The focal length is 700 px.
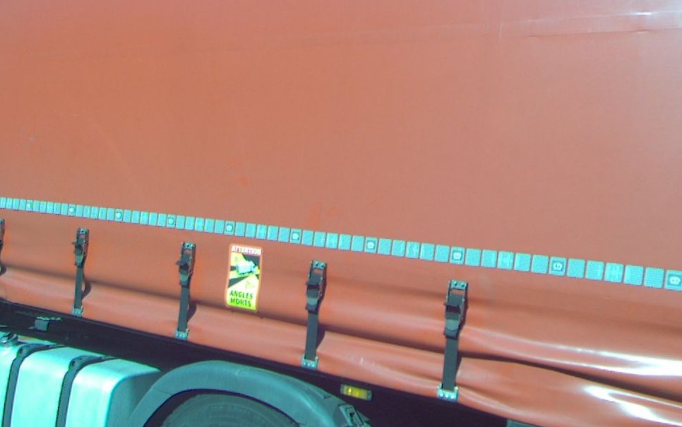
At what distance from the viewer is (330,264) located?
291 centimetres

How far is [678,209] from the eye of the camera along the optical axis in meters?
2.33

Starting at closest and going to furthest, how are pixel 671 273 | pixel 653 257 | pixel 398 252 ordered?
pixel 671 273 < pixel 653 257 < pixel 398 252

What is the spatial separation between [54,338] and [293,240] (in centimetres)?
198

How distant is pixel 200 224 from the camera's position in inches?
121

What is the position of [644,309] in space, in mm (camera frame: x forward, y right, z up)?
(2336, 1041, -320)

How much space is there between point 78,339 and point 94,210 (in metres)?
1.00

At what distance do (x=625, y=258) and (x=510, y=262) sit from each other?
42 cm

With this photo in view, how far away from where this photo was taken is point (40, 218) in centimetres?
361

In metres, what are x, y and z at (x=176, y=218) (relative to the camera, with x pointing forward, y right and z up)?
(2.81, -0.65, -0.03)

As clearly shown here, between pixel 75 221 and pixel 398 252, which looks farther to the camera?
pixel 75 221

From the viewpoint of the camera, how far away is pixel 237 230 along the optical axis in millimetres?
3218

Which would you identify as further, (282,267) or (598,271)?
(282,267)

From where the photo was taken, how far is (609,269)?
1.97 m

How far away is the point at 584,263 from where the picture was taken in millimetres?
1985

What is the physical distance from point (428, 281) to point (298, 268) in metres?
0.62

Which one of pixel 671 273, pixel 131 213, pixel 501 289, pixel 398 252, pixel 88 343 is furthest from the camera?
pixel 88 343

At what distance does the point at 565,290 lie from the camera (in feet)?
7.61

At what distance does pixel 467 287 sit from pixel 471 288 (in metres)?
0.02

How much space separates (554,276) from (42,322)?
9.93 feet

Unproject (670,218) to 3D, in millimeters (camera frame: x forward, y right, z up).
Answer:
(2303, 1102, -18)

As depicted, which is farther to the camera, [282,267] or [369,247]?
[282,267]

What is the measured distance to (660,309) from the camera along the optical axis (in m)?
2.30
